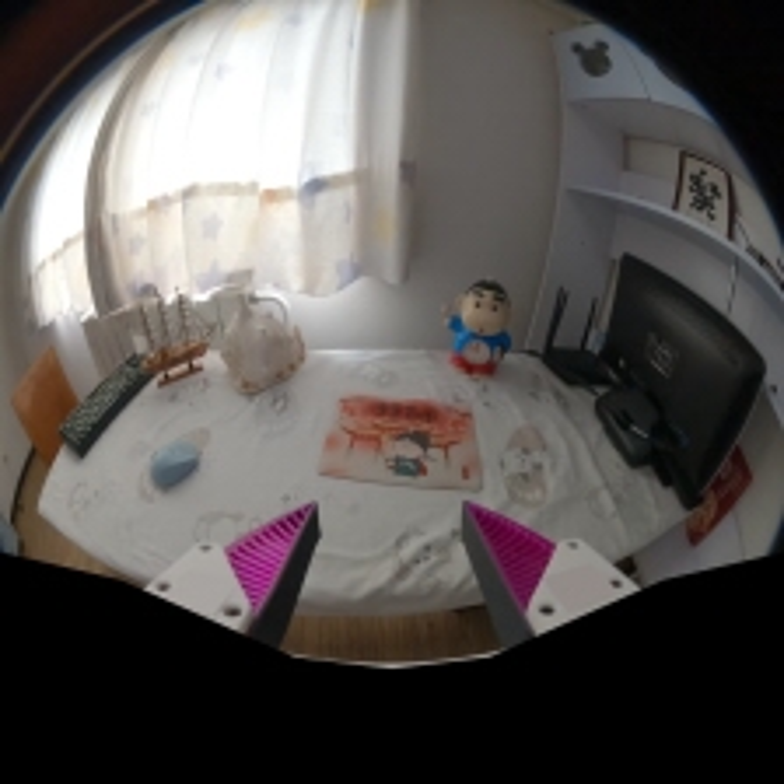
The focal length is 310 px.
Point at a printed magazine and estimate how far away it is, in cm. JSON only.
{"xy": [397, 435], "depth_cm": 53.7}
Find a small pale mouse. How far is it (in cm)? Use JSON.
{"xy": [176, 460], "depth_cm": 38.7}
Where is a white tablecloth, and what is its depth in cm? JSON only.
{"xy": [351, 498], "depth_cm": 42.6}
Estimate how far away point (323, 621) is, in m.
0.839
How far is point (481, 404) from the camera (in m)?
0.626
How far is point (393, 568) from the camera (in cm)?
34.4
